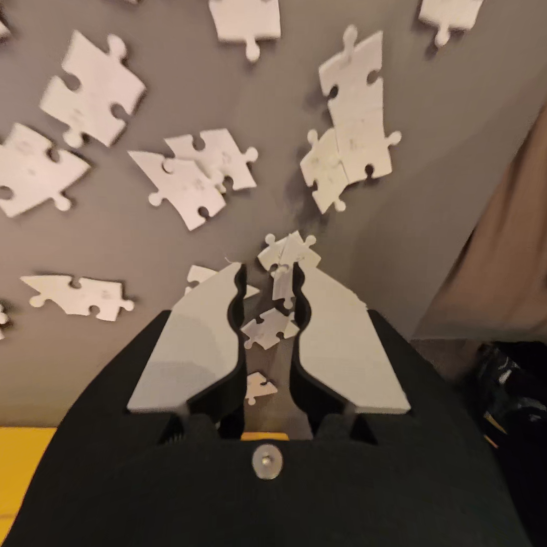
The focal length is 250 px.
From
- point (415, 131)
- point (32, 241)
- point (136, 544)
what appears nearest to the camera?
point (136, 544)

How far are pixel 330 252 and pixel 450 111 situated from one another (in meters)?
0.09

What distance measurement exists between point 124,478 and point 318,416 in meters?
0.05

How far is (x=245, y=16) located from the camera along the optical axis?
0.10 meters

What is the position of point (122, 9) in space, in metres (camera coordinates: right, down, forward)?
(-0.054, -0.094, 0.095)

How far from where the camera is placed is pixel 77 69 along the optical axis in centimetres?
9.7

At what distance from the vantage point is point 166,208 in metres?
0.12

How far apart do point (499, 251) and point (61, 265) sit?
300 mm

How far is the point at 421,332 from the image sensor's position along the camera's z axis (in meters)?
0.26

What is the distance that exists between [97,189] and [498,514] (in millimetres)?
160

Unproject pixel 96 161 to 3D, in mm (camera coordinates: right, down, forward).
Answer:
(-76, -47, 110)

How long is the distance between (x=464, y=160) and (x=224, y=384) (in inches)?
6.99

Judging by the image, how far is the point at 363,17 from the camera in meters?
0.11

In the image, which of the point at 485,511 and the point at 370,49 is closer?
the point at 485,511

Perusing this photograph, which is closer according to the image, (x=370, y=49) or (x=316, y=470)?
(x=316, y=470)

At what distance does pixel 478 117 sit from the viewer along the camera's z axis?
144mm

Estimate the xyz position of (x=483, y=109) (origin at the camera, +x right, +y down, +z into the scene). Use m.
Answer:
(0.112, -0.087, 0.143)

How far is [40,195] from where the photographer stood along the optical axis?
0.11 metres

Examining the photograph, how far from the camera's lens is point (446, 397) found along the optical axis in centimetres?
6.4

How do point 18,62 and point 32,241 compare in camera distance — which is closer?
point 18,62

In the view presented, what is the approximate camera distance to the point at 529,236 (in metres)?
0.20

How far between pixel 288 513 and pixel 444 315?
0.25 metres

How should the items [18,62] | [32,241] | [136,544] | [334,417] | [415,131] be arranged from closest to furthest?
[136,544], [334,417], [18,62], [32,241], [415,131]
